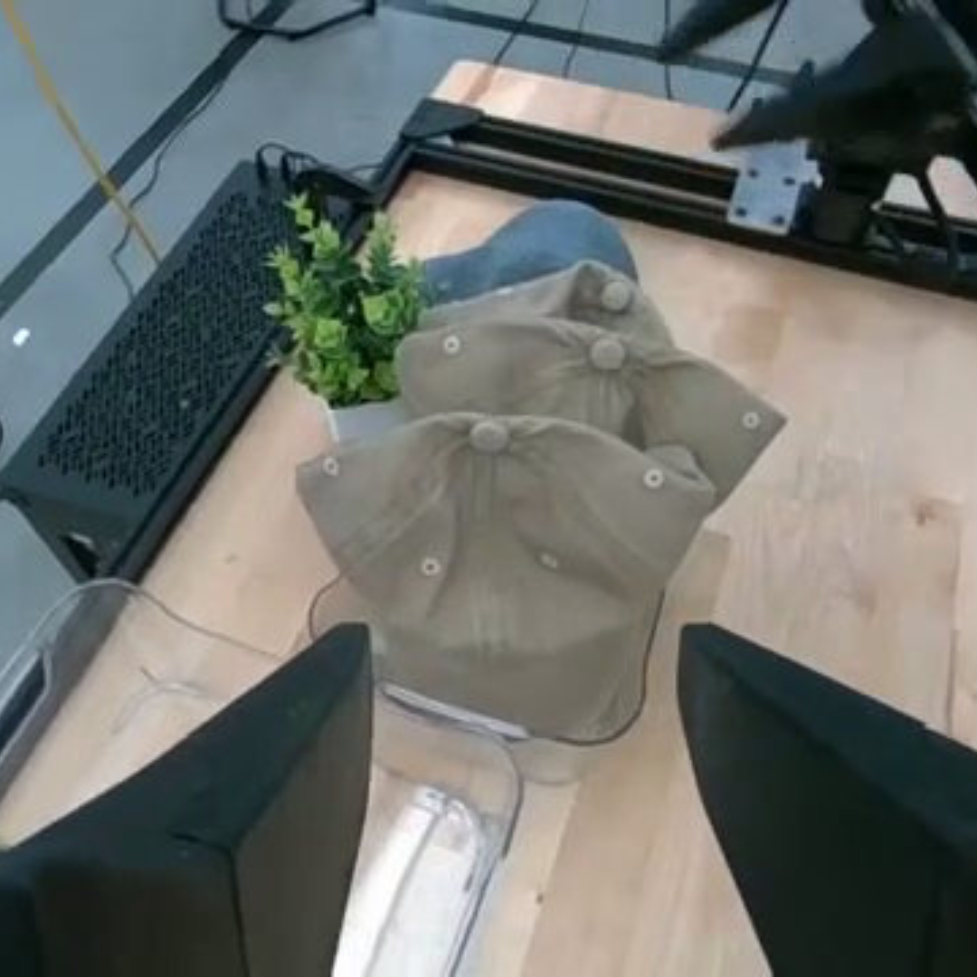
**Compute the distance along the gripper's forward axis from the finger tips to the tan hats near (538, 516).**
27.9 centimeters

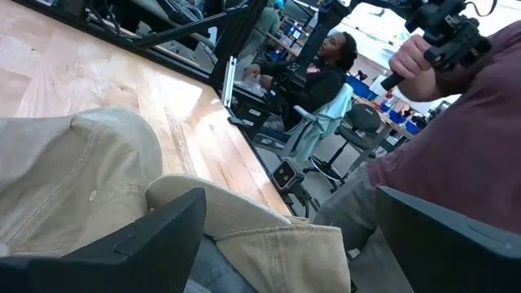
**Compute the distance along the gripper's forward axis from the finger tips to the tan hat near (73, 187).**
9.3 centimeters

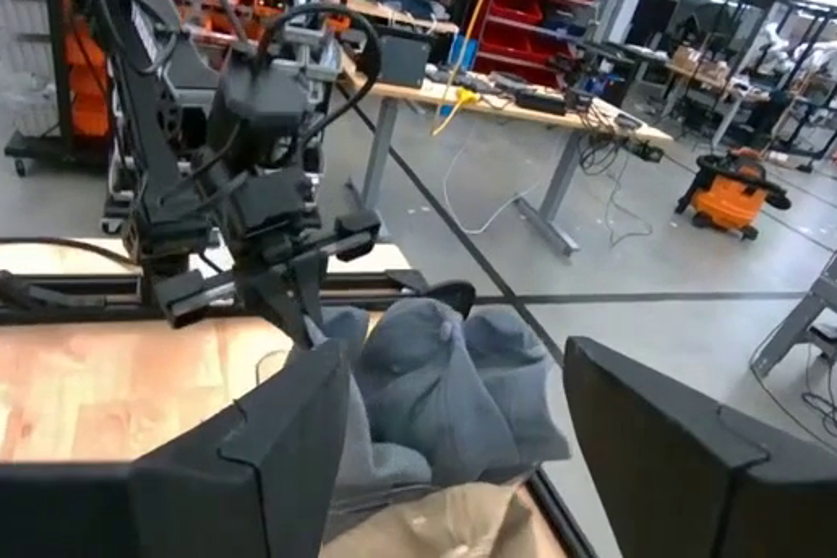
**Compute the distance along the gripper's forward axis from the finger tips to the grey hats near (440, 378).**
26.8 centimeters

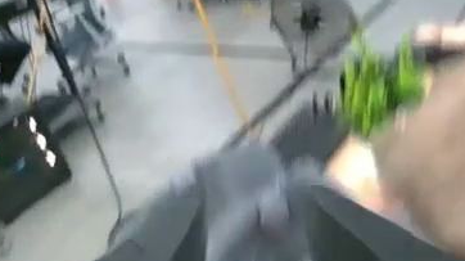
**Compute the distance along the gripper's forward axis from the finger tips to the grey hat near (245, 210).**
8.1 centimeters

